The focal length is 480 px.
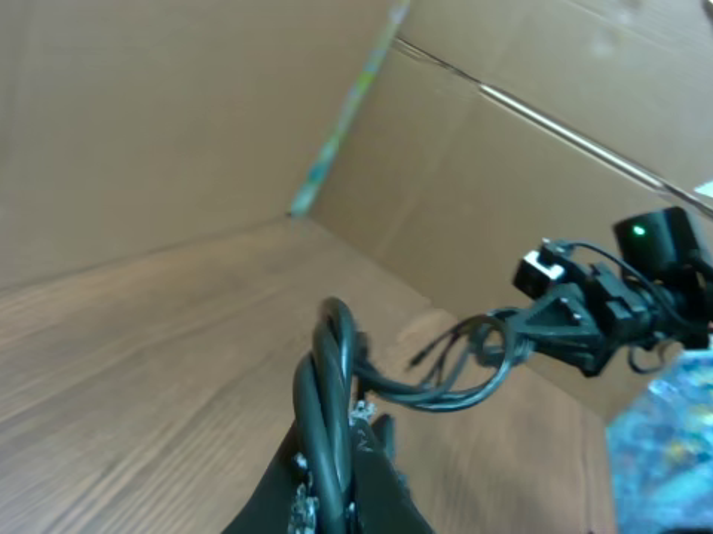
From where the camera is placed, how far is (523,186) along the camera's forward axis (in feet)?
3.189

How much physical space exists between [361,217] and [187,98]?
563 millimetres

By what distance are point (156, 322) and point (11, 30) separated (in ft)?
1.165

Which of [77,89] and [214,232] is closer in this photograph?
[77,89]

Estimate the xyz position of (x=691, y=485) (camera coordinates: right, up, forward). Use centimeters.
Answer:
(67.2, -44.0, 98.3)

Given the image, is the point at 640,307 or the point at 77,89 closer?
the point at 640,307

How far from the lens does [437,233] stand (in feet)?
3.494

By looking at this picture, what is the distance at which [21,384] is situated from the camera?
45.8 cm

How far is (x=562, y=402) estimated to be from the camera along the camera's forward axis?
983 mm

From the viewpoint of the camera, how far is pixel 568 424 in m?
0.918

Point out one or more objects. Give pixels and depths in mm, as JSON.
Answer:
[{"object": "cardboard wall", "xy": [86, 134], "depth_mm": 524}]

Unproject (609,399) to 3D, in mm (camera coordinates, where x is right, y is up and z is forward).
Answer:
(518, -273, 1001)

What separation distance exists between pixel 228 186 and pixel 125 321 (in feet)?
1.055

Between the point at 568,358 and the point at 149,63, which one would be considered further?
the point at 149,63

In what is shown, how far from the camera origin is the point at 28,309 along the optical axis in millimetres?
536

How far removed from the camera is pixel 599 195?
92.1 cm

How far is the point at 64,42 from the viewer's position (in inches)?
17.59

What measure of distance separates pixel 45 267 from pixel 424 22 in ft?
2.709
